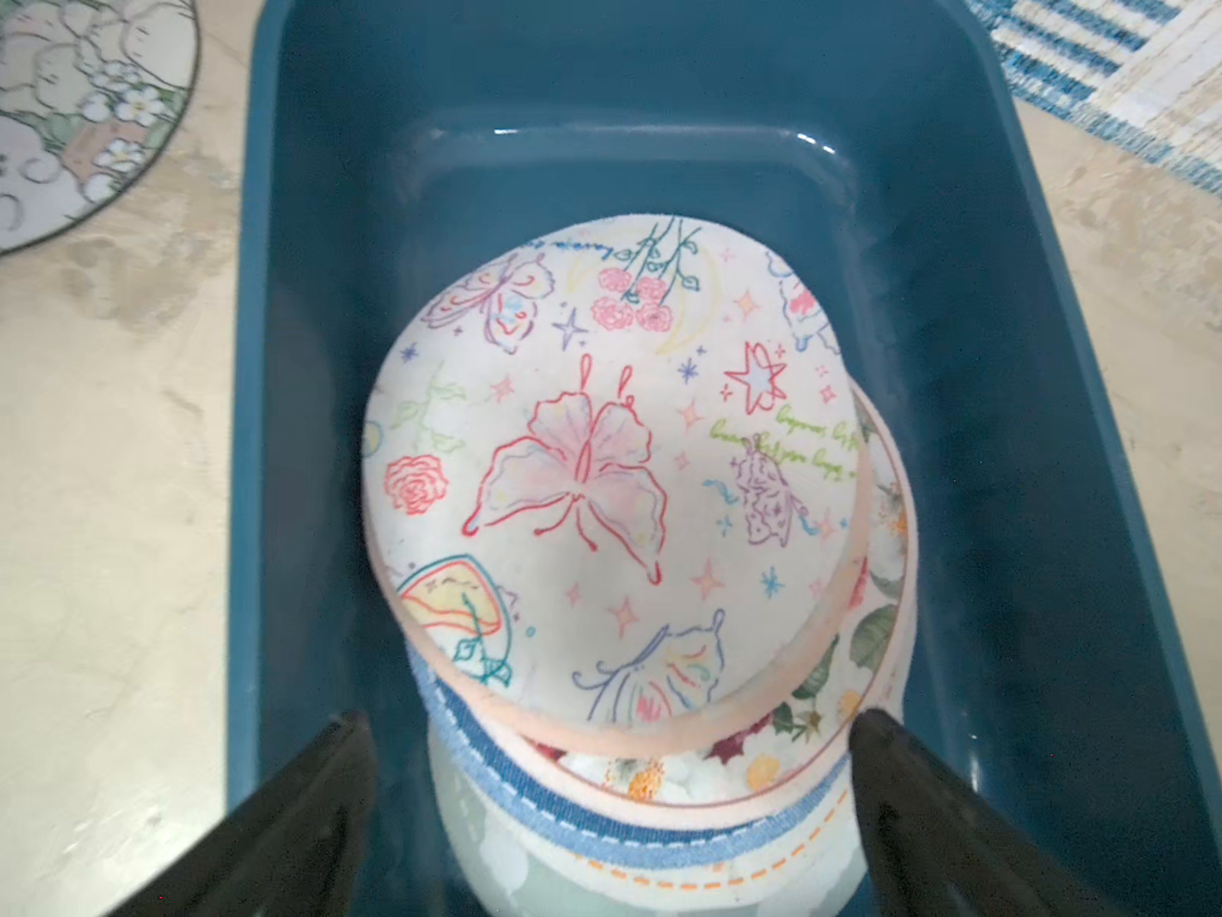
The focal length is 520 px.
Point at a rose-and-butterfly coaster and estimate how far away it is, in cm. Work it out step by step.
Position in the image: (619, 485)
Edge pixels: (539, 238), (696, 747)
Apparent size = sqrt((696 - 539)^2 + (747 - 238)^2) = 533 px
Actual size: about 17.9 cm
Distance = focal length * actual size / apparent size = 520 * 17.9 / 533 = 17.5 cm
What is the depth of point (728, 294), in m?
0.197
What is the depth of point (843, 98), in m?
0.232
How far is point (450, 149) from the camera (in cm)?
22.4
